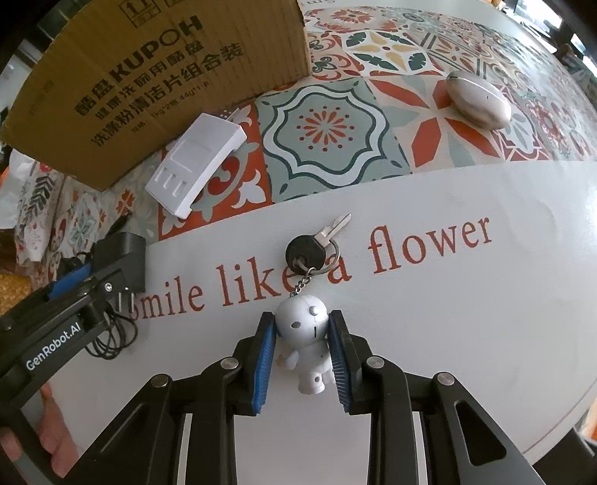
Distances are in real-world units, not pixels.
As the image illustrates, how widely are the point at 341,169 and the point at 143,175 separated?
17.0 centimetres

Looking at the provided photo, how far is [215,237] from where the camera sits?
0.15 metres

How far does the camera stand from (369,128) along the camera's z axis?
0.477 ft

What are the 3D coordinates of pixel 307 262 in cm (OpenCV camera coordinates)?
(0.5, 1.1, 12.7)

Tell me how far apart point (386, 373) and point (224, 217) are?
128mm

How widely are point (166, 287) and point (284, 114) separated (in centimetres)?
15.3

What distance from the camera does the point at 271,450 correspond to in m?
0.11

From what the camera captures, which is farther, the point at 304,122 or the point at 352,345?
the point at 304,122

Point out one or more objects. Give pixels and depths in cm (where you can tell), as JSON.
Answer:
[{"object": "white figurine keychain", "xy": [307, 338], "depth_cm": 10.0}, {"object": "patterned tile mat", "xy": [328, 139], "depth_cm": 14.8}, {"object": "smooth oval stone", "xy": [479, 97]}, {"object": "black-headed key", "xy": [316, 245], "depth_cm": 12.8}, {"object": "white tabletop", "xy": [450, 319], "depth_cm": 11.3}]

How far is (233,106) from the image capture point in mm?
166

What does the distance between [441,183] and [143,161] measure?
24.5 cm

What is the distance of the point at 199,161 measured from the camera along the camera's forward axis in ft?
0.47

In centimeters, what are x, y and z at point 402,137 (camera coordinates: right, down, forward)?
(7.1, -7.3, 14.0)

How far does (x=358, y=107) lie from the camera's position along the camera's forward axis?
0.15m

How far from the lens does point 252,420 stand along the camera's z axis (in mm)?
118

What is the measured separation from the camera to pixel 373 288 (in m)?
0.12

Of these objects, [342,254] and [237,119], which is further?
[237,119]

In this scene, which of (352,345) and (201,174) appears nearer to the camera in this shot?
(352,345)
